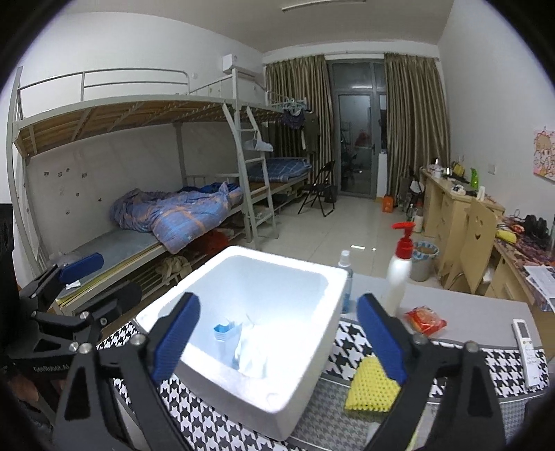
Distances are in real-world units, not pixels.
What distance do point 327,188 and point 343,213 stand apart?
0.519 metres

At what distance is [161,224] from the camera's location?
50.63 inches

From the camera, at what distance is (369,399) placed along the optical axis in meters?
0.175

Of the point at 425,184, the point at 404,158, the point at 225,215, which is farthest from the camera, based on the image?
the point at 404,158

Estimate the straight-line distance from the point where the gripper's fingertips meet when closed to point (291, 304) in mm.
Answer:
150

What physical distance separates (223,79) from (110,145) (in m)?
1.308

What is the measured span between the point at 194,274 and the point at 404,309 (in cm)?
39.1

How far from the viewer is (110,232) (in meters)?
1.613

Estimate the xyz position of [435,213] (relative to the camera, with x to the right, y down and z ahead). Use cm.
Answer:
(180.8, -27.4, 195.1)

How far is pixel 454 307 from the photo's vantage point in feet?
1.066

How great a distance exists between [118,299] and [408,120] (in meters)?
3.799

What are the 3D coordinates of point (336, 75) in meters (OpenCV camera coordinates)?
(1.055, -2.904, 2.906)

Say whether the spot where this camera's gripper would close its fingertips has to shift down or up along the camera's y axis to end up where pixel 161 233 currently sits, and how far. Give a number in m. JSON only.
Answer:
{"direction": "up", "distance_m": 0.062}

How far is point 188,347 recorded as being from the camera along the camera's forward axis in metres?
0.148

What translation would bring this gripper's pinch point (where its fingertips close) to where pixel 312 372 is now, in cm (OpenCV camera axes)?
(3.0, 8.4, 3.2)

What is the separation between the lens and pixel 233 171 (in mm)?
3228

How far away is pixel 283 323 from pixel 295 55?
438.2cm

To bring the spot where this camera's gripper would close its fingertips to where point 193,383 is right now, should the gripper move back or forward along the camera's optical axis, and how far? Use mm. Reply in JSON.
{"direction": "forward", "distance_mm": 42}

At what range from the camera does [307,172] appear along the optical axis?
11.506 feet

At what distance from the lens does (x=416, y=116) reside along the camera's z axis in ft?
8.057

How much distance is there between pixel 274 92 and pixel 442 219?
10.889 ft

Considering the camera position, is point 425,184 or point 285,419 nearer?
point 285,419

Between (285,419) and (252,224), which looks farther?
(252,224)

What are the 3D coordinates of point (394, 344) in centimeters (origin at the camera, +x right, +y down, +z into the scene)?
(4.7, 4.4, 6.9)

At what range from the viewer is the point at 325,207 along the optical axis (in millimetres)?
3223

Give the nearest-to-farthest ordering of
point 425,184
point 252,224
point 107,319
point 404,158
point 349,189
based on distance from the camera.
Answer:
point 107,319
point 252,224
point 425,184
point 404,158
point 349,189
